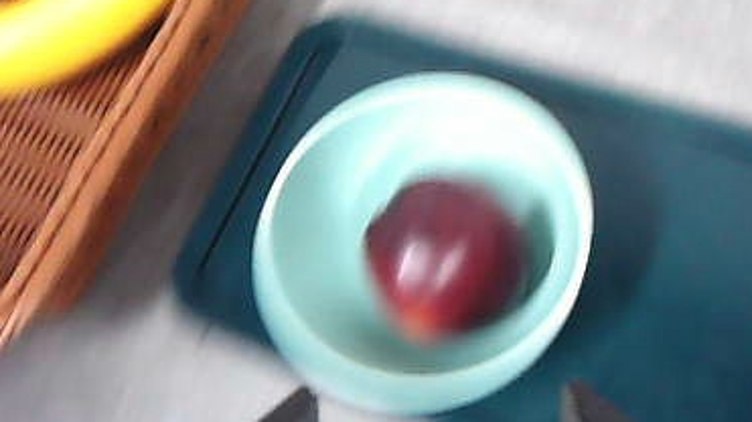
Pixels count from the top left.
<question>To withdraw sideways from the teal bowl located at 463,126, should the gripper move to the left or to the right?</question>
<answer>left</answer>
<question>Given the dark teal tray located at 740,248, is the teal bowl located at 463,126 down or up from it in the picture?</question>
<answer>up</answer>
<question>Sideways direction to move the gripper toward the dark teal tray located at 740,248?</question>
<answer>right</answer>
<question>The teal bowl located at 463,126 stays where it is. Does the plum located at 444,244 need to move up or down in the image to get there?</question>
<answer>up</answer>
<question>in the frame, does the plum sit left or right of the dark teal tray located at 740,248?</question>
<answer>left</answer>
